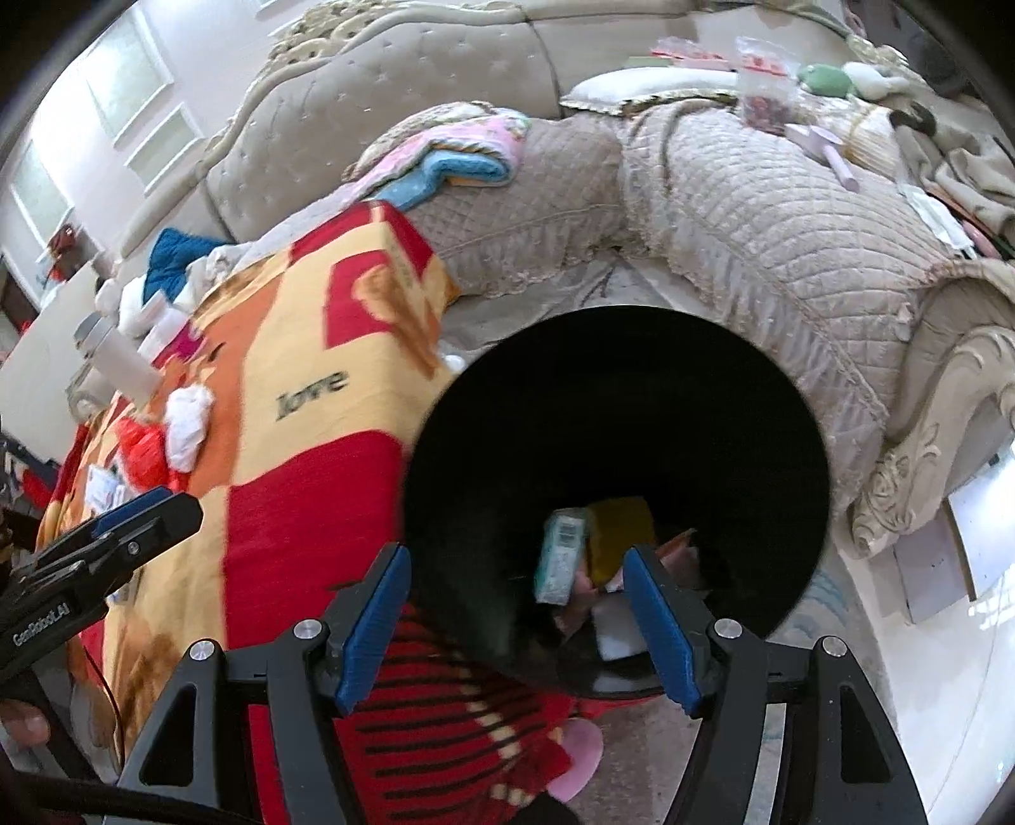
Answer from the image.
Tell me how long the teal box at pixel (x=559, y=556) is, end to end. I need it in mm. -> Approximately 81 millimetres
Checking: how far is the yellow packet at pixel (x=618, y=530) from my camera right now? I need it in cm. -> Approximately 32.9 centimetres
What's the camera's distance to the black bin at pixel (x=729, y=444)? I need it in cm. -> Approximately 20.4 centimetres
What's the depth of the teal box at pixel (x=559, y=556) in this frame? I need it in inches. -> Approximately 12.0 inches
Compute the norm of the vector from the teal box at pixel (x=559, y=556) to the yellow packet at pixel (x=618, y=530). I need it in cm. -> Approximately 6.2 centimetres
